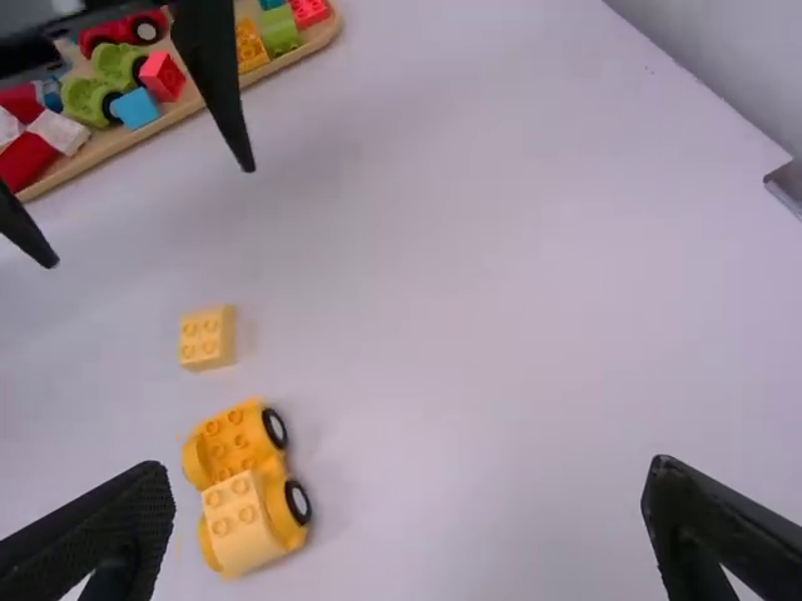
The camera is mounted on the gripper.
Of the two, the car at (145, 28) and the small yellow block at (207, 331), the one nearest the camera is the small yellow block.
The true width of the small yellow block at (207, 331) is 3.7cm.
